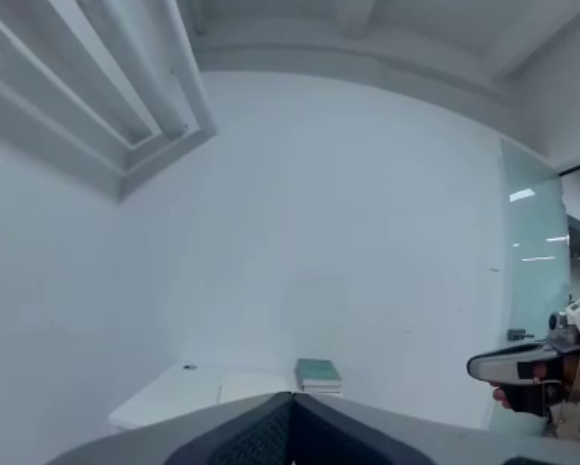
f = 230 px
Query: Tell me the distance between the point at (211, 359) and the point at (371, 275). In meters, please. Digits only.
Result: 0.97
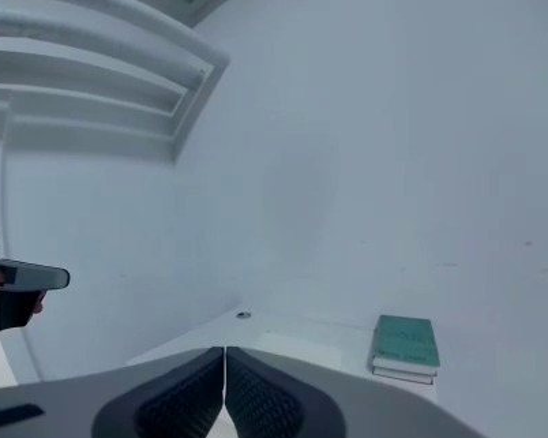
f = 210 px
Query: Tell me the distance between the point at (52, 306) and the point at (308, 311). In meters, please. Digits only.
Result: 1.14
